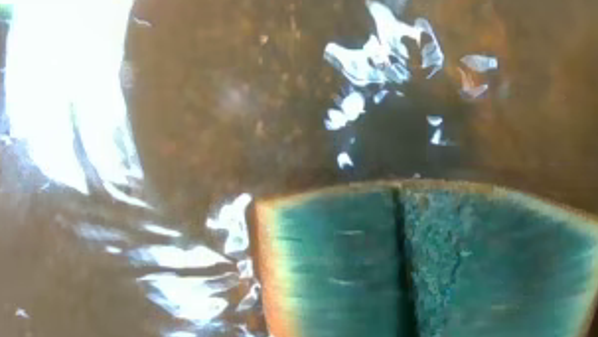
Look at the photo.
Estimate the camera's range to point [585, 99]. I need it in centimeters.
10.1 centimeters.
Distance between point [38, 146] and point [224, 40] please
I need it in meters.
0.036 meters.
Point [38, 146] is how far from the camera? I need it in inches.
4.7 inches.
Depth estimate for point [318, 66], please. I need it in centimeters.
10.9 centimeters.
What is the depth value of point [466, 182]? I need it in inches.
4.1 inches.
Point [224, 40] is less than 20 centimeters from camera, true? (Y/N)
Y.
